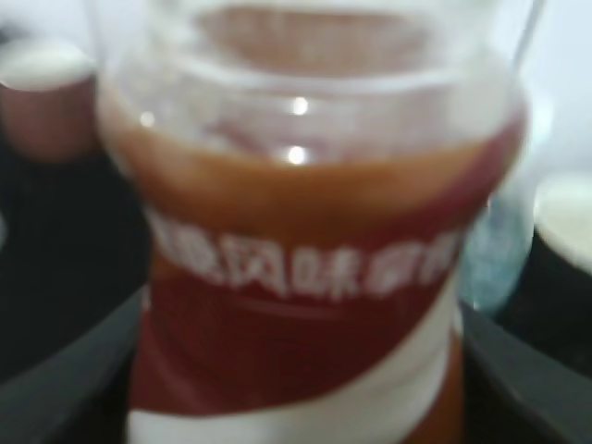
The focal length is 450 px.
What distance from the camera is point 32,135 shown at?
17.39 inches

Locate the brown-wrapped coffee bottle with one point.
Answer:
(305, 268)

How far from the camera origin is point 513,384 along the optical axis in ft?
0.230

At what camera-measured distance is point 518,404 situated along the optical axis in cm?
6.7
